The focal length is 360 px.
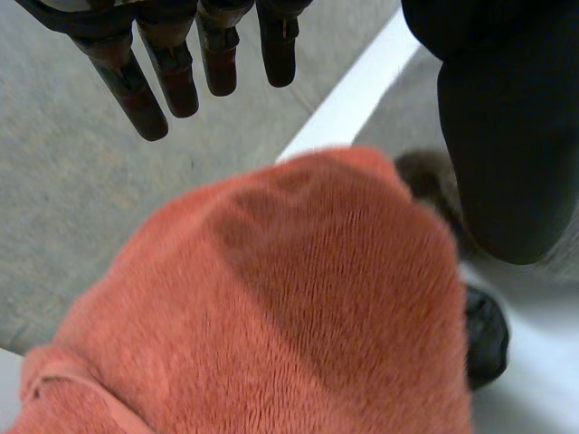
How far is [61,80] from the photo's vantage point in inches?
17.54

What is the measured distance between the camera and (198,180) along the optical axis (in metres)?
0.55

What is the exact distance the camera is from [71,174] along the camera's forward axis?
0.47 meters

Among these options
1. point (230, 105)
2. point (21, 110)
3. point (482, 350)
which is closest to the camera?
point (482, 350)

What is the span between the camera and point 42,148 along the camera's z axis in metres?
0.45

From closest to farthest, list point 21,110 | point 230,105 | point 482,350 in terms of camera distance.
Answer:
point 482,350, point 21,110, point 230,105

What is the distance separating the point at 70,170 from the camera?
472 millimetres

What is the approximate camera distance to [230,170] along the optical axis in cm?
57.2

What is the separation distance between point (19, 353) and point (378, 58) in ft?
2.30

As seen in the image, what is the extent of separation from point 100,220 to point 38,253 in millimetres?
89

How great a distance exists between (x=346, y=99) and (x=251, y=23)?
18.4 centimetres

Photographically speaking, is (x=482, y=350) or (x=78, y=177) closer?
(x=482, y=350)

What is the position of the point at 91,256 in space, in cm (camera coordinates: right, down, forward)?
(-28.7, 5.3, 51.0)

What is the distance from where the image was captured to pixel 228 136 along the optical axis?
55.8 centimetres

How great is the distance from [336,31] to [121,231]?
1.564 feet

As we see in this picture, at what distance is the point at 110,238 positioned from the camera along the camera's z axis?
20.30 inches

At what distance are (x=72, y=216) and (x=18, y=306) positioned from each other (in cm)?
14.4

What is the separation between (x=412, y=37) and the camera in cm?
54.0

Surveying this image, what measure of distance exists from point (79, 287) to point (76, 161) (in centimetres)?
18.4

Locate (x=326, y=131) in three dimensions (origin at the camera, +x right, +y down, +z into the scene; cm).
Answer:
(5.4, -13.4, 53.6)

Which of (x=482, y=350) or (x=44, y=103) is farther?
(x=44, y=103)

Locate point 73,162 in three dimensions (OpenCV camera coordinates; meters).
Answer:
(-0.290, -0.077, 0.472)

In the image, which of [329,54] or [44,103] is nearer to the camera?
[44,103]
